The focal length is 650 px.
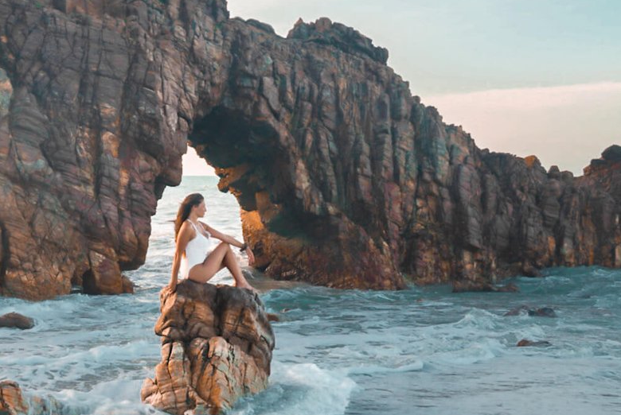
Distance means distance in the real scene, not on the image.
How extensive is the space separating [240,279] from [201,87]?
22005 mm

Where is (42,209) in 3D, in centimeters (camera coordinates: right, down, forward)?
(-1029, 9, 2394)

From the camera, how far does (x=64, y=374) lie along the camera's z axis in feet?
40.1

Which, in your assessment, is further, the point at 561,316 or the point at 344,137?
the point at 344,137

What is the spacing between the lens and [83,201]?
25.2 m

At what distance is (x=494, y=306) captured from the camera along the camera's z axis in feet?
89.0

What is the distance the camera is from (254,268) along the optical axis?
1581 inches

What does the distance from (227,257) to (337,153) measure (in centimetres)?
2605

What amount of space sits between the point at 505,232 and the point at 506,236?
23cm

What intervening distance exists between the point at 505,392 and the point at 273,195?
25.7 meters

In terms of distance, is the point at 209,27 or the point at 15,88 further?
the point at 209,27

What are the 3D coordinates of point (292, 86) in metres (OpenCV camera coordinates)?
(-1.04, -6.50, 34.99)

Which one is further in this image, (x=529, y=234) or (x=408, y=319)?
(x=529, y=234)

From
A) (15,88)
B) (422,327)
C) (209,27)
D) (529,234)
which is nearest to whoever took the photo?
(422,327)

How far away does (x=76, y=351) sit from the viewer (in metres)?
14.7

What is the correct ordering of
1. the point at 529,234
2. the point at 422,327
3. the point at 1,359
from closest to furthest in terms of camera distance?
the point at 1,359 → the point at 422,327 → the point at 529,234

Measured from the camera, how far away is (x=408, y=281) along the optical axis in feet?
118

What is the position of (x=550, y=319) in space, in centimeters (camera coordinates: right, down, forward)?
(771, 366, 2336)

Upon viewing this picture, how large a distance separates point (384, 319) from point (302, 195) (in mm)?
13342

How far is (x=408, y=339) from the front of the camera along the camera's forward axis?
18.5 metres

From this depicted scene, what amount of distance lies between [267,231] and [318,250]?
3.93 metres

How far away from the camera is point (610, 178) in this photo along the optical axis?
42703 mm

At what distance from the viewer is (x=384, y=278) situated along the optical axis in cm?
3432
